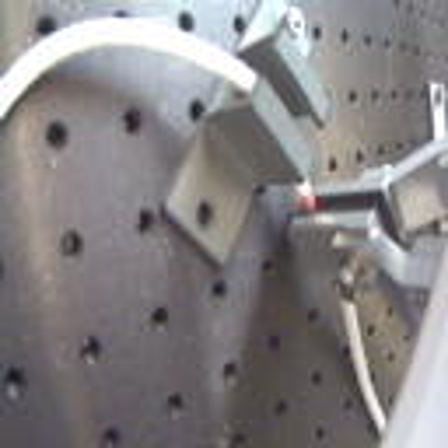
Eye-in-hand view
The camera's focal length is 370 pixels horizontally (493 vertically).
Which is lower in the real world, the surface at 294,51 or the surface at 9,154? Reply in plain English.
The surface at 9,154 is lower.
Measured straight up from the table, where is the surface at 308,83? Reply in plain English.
It's 2.8 cm up.
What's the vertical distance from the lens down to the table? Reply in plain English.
It's 10.6 cm up.
